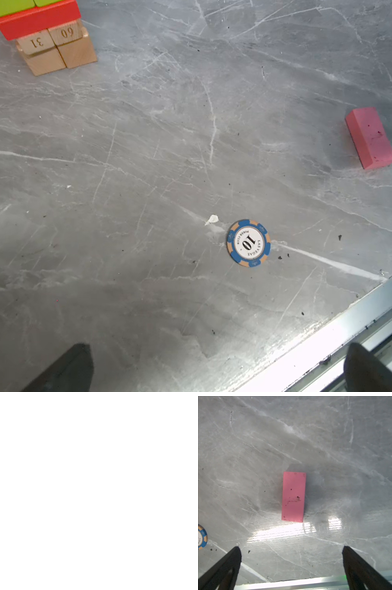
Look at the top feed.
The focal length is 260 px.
displacement to the tower seen at (43,23), fingertip origin, gripper axes
Answer in inches. A rough figure will do. Answer: 5 in left, 5 in up, 8 in forward.
